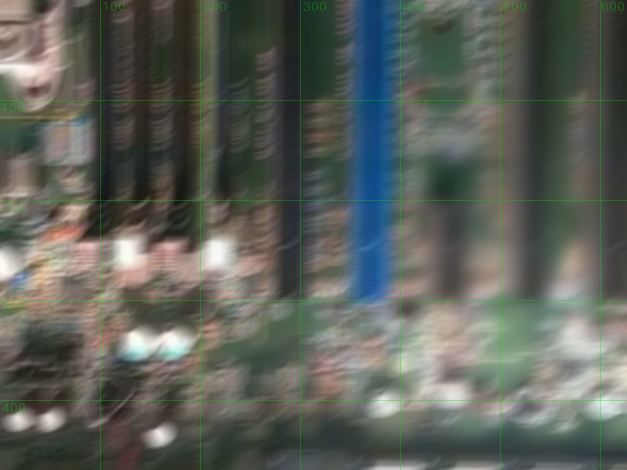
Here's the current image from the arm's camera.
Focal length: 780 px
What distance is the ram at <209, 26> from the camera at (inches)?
Roughly 7.5 inches.
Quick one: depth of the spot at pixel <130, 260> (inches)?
Maybe 7.5 inches.
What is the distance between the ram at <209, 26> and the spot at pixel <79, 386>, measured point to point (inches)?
roughly 4.1 inches
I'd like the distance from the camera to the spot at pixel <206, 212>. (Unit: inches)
Around 7.5 inches.
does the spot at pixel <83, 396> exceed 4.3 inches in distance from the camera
Yep.
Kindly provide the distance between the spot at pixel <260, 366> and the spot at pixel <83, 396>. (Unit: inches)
1.9 inches
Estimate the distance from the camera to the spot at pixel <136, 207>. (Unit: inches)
Approximately 7.8 inches.
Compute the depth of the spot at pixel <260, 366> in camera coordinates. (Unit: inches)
Approximately 8.5 inches.
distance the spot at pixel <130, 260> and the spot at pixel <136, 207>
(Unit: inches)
Roughly 0.6 inches.
